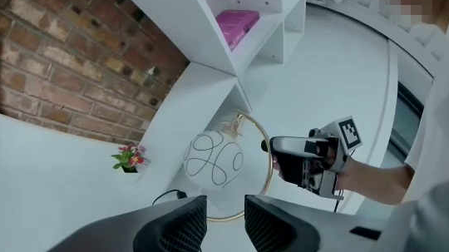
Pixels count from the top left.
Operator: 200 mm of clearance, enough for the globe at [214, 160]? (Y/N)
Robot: Y
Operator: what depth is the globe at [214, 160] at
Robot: approx. 22.1 cm
